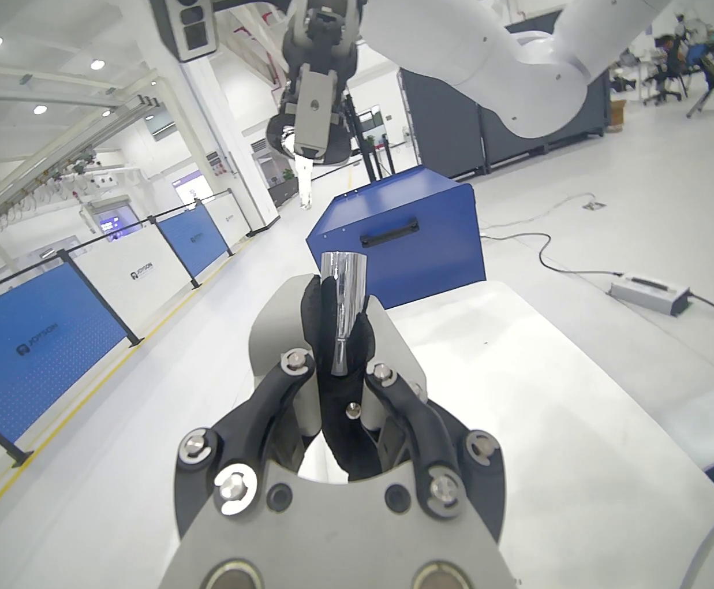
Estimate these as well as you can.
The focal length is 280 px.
The depth of the blue cabinet at [405, 247] is 0.69 metres.
Between the point at [549, 27] and the point at [213, 278], the one closer to the camera is the point at [549, 27].
The point at [448, 375] sits 0.45 metres from the camera.
Looking at the point at [167, 235] and the point at [122, 148], the camera sits closer to the point at [167, 235].
From the camera's viewpoint, the closer of the point at [53, 242] and the point at [617, 414] is the point at [617, 414].
